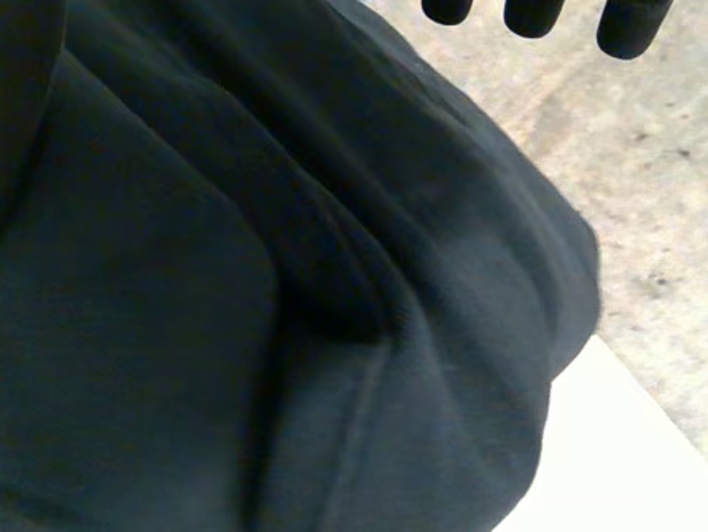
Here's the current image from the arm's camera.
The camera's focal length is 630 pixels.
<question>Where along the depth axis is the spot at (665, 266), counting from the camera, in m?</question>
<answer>Looks like 0.581 m.</answer>
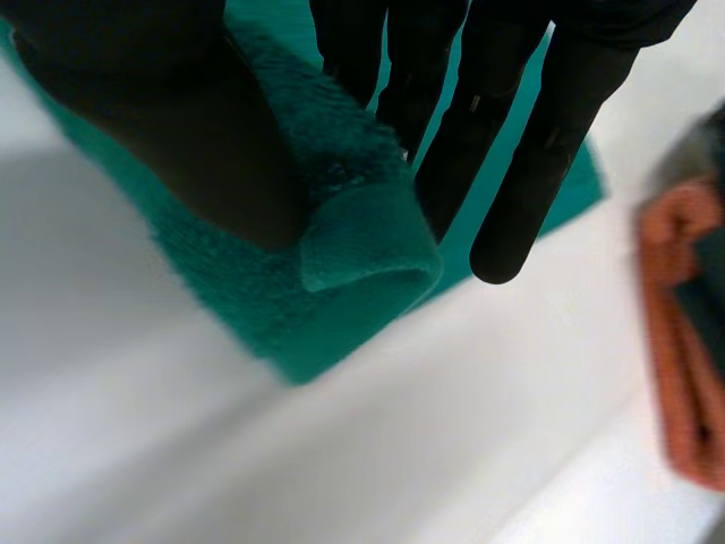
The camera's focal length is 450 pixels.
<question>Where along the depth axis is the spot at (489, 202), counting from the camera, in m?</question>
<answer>Looks like 0.253 m.</answer>
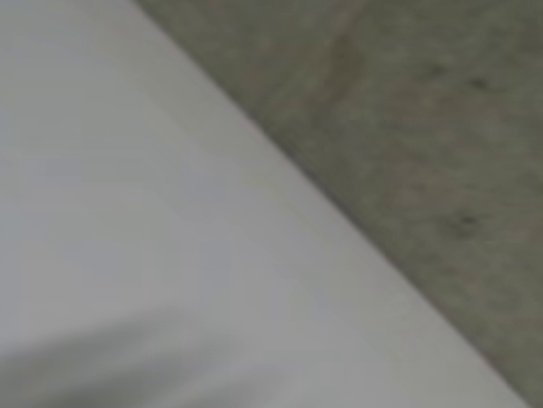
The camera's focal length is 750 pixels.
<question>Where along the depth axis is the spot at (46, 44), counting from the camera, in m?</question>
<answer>Looks like 0.507 m.</answer>
